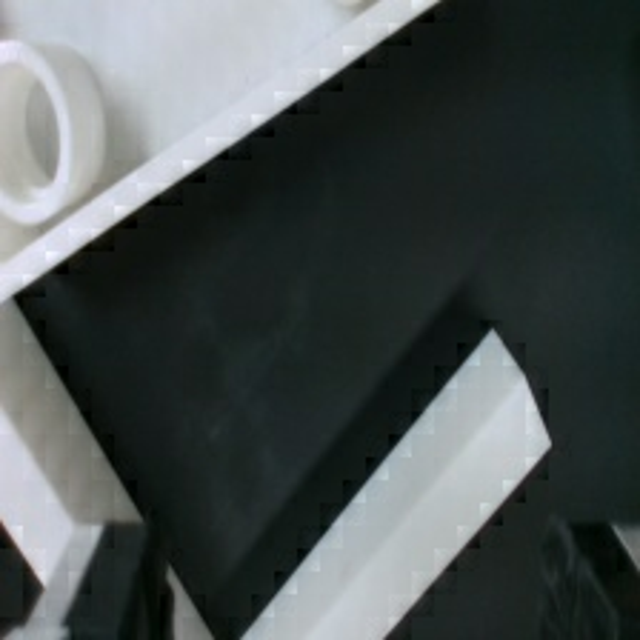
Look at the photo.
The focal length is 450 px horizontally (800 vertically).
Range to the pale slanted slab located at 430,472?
Approx. 6.9 inches.

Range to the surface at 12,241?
Approx. 6.9 inches.

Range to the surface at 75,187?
Approx. 6.2 inches.

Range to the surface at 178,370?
Approx. 7.5 inches.

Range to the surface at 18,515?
Approx. 6.5 inches.

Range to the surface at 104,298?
Approx. 7.3 inches.

